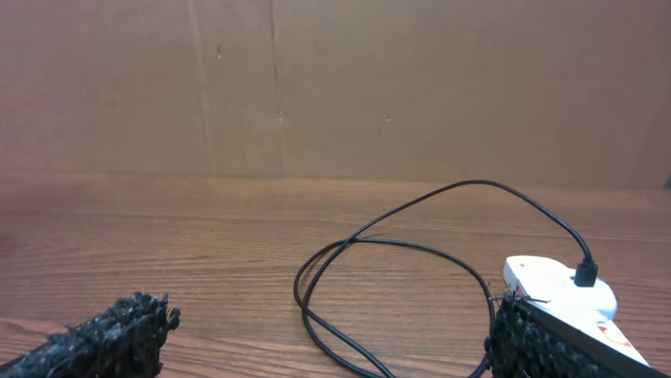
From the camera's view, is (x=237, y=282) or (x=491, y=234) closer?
(x=237, y=282)

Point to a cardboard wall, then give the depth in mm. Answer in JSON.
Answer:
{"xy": [316, 84], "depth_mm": 586}

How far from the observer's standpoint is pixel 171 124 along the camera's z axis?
64.9 cm

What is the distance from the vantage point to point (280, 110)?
61.2 cm

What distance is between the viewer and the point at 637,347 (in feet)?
0.982

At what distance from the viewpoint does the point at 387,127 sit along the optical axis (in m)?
0.600

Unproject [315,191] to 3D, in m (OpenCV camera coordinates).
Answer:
(-0.030, 0.008, 0.599)

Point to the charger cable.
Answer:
(392, 243)

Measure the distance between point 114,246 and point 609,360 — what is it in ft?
1.741

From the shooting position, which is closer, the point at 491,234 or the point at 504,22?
the point at 491,234

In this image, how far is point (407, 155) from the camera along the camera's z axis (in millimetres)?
616

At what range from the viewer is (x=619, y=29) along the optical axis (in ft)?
1.618

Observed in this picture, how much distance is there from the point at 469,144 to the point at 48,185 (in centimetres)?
79.3

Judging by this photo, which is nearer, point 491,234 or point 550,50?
point 491,234

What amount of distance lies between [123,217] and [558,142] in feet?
2.368

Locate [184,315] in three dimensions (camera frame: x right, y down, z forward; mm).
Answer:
(-151, 130, 345)

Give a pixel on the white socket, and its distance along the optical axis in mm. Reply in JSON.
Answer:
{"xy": [556, 289], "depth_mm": 287}

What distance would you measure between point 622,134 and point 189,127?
755 millimetres

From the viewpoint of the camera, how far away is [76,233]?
490mm

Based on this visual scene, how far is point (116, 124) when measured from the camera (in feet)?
2.175
